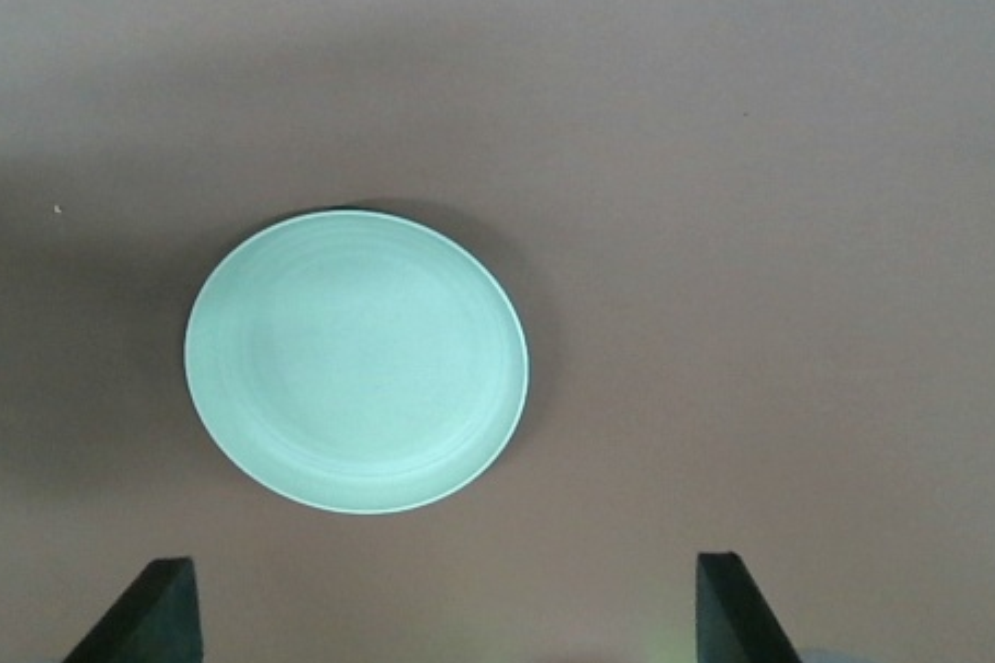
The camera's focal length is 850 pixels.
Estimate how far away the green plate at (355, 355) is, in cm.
55.7
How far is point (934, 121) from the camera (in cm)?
52.3
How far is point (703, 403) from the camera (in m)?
0.594
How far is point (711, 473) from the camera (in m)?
0.615
